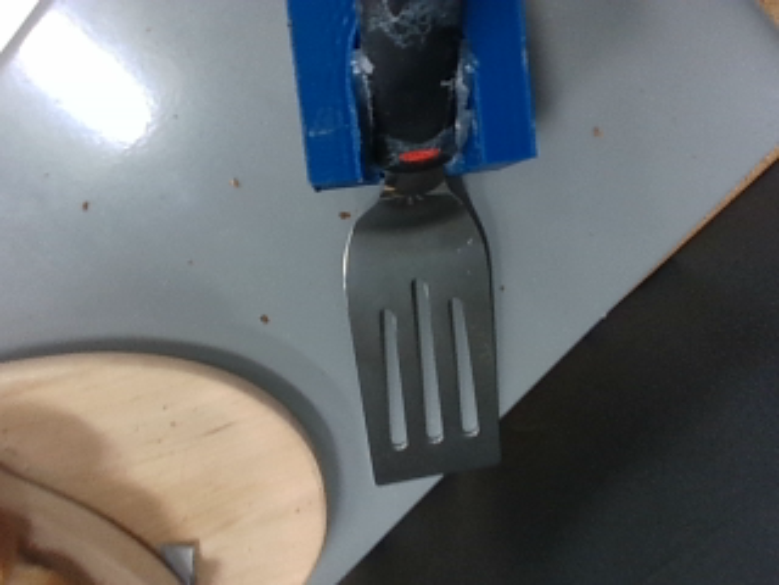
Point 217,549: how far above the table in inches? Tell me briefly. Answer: Point 217,549 is 0.6 inches above the table.
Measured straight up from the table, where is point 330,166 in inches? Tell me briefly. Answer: Point 330,166 is 1.9 inches above the table.
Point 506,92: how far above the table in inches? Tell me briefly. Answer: Point 506,92 is 1.8 inches above the table.
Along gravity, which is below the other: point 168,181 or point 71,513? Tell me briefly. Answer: The one that's lower is point 168,181.
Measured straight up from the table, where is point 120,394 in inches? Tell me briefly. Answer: Measured up from the table, point 120,394 is at 0.7 inches.
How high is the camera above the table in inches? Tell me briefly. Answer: The camera is 8.1 inches above the table.
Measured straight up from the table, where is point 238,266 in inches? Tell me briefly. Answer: Point 238,266 is 0.0 inches above the table.
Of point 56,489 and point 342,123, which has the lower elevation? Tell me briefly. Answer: The one that's lower is point 56,489.
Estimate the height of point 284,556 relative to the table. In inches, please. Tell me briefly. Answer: Point 284,556 is 0.6 inches above the table.
